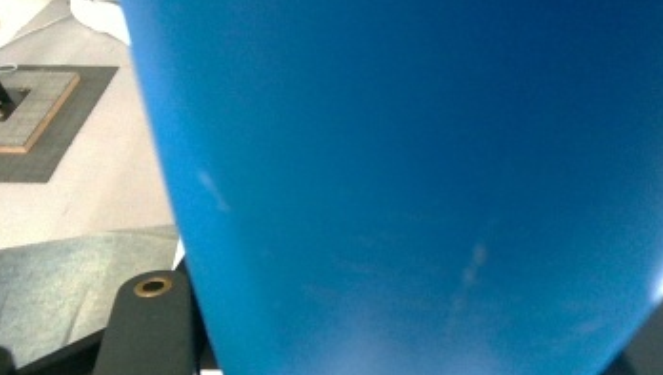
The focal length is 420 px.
I need to know which is nearer the camera, the point at (50,75) or the point at (128,158). Answer in a sentence.
The point at (128,158) is closest.
I want to know how far the point at (271,284) is from the camera. (Unit: cm) Answer in a sentence.
I'd say 5.6 centimeters.
Judging by depth only, is the point at (597,42) nearer to the viewer than the point at (77,301)?
yes
Estimate depth: the point at (2,134). (Unit: cm) Tell me briefly.
Roughly 124.6 centimeters from the viewpoint.
How far into the scene is the point at (574,345), counting from the camera? (Unit: cm) Answer in a sentence.
It's 6.2 centimeters away.
Find the real distance, not the image one, between the point at (271,284) and the point at (2,134). (Unit: cm) Tell me briefly.
roughly 156.6 centimeters
